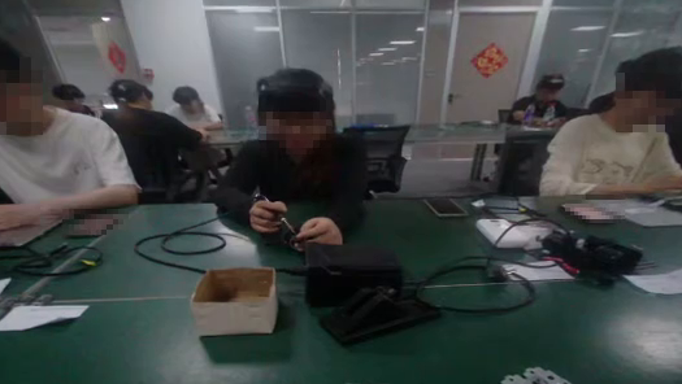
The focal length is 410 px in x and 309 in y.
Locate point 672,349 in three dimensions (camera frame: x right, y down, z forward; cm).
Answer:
(40.7, 24.8, 45.0)

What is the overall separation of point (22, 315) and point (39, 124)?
0.84 m

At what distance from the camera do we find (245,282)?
1.988ft

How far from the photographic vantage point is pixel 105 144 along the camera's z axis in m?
1.25

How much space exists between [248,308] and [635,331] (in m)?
0.51

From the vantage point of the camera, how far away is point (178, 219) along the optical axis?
101.5cm

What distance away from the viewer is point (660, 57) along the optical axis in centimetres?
131.1

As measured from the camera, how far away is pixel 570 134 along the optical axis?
4.544ft

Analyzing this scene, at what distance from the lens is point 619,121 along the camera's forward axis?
1344mm

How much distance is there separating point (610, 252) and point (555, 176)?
2.312ft

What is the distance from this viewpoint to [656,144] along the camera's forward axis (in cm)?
147.1

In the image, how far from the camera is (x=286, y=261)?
0.81 metres

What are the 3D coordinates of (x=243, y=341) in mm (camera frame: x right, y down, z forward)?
(-127, 249, 483)

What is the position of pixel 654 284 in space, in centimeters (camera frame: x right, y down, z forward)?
(50.9, 19.5, 63.4)

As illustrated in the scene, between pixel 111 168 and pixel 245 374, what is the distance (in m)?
1.04

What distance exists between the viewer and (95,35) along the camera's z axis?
240.59 inches

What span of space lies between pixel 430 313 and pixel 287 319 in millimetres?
197
